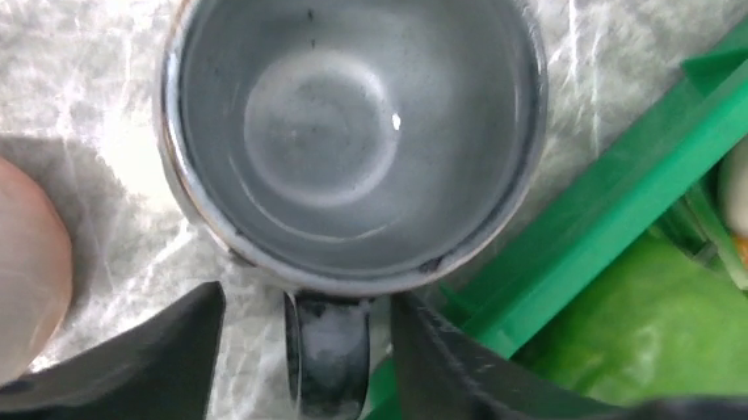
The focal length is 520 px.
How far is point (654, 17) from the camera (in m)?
0.199
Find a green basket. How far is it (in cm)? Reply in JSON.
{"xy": [693, 126], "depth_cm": 14.3}
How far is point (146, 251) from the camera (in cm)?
18.6
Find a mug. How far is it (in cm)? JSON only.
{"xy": [352, 95], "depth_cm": 13.5}
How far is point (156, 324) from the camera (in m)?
0.109
